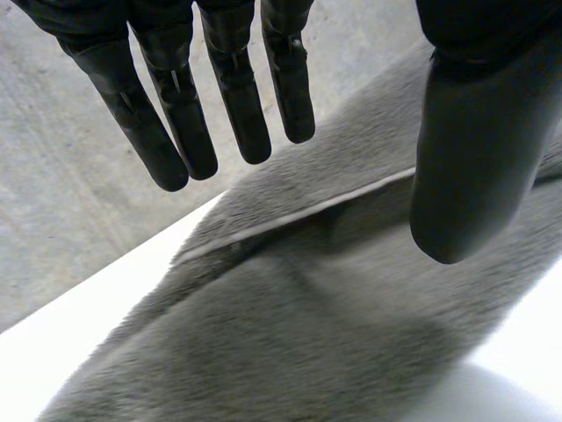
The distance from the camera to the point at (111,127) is 59.4 centimeters.
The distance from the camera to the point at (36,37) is 53.2 centimeters.
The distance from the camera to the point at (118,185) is 60.1 centimeters.
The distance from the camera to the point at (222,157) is 71.6 centimeters.
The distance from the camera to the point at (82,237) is 56.8 centimeters.
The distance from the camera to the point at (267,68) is 78.2 centimeters.
